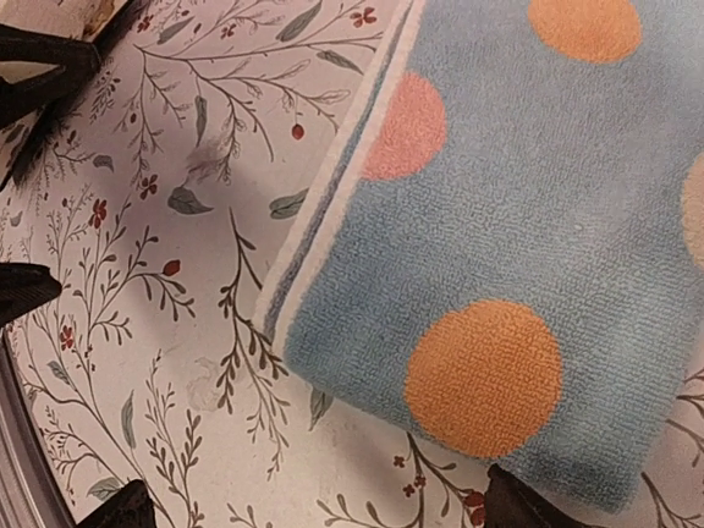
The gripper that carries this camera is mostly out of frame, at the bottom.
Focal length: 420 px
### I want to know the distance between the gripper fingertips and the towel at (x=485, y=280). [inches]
roughly 3.0 in

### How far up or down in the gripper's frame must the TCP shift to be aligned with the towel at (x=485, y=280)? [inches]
1.6 in up

